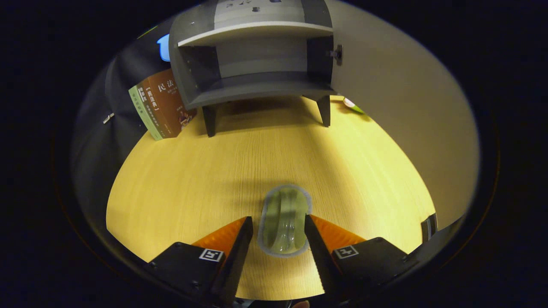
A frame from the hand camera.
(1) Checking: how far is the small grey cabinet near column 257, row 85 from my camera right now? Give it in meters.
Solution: About 0.310 m.
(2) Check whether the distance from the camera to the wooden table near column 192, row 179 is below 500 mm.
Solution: yes
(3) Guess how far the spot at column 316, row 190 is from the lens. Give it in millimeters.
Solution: The spot at column 316, row 190 sits about 254 mm away.
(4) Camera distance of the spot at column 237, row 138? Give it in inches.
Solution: The spot at column 237, row 138 sits about 14.3 in away.
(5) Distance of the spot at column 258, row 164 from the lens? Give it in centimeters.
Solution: It's about 30.4 cm away.
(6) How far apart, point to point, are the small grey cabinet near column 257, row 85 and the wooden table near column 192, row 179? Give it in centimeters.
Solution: Close to 31.1 cm.
